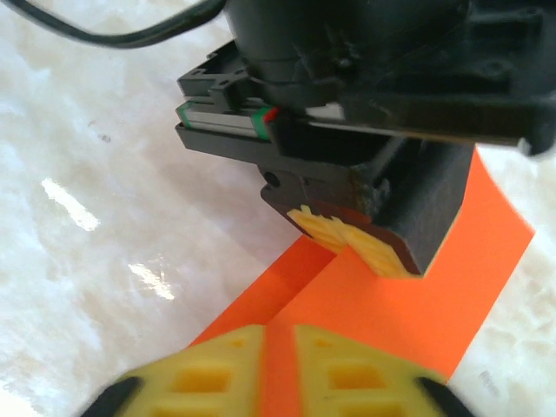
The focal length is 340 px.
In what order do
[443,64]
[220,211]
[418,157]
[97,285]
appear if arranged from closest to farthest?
1. [443,64]
2. [418,157]
3. [97,285]
4. [220,211]

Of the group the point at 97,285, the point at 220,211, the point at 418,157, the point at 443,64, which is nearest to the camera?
the point at 443,64

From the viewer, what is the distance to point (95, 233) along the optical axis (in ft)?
0.492

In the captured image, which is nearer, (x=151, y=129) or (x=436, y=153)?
(x=436, y=153)

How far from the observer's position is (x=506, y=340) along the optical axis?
0.636 feet

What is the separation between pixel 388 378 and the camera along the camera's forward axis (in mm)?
64

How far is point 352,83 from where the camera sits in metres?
0.065

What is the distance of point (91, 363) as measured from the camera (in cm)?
13.6

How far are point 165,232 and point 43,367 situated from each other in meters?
0.070

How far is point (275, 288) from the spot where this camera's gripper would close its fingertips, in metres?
0.071

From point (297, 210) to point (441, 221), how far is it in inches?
1.76

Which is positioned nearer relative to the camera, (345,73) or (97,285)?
(345,73)

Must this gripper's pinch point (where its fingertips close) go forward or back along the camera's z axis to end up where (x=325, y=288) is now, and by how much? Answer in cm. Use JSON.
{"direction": "forward", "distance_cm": 3.1}

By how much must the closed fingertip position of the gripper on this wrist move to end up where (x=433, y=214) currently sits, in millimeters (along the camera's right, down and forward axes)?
(44, -35, 4)

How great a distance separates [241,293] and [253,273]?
1.1cm

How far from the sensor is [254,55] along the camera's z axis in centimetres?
7.7

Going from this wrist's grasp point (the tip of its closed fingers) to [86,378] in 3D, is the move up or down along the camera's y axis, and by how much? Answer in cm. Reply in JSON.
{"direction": "down", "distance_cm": 3.1}

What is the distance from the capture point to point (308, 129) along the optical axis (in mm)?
84

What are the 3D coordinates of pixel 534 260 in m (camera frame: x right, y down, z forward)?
(0.165, 0.031, 0.218)

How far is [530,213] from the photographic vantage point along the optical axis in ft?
0.749

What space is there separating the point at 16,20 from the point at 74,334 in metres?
0.154

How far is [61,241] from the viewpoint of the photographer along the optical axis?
14.5cm

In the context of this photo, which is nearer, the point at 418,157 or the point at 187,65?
the point at 418,157

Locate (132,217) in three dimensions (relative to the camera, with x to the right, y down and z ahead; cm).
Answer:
(-6.7, 0.2, 15.6)

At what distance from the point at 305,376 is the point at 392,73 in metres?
0.059

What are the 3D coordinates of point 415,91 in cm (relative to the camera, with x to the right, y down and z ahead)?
(2.4, -2.1, 5.9)

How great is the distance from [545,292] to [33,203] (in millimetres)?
287
